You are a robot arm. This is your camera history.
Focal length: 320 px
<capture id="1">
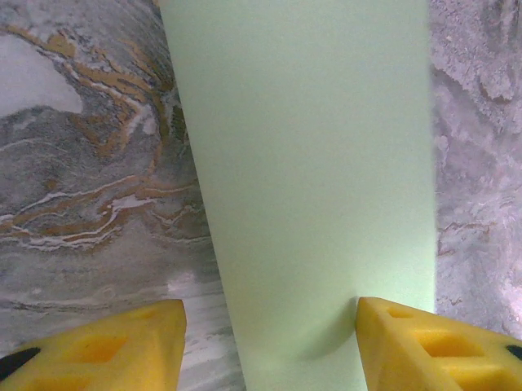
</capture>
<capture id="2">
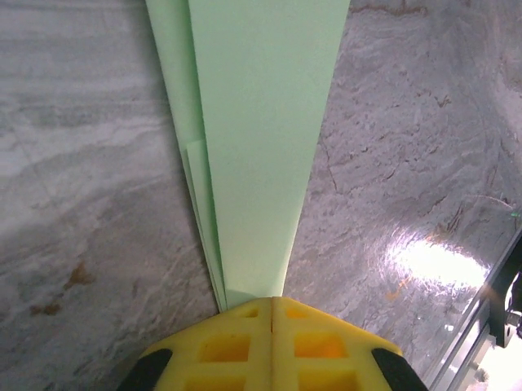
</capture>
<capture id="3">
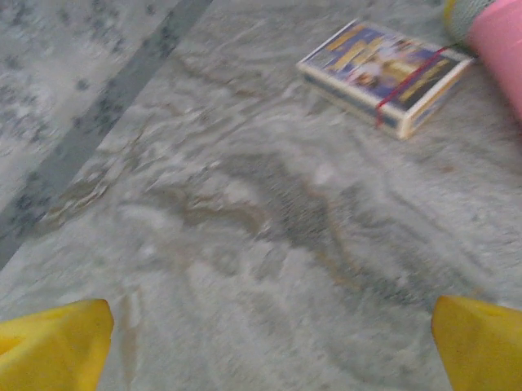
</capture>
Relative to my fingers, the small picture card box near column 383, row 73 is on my right.
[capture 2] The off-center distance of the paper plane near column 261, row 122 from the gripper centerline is 2 mm to the left.
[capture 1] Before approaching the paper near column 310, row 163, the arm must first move 10 mm to the right and 44 mm up.
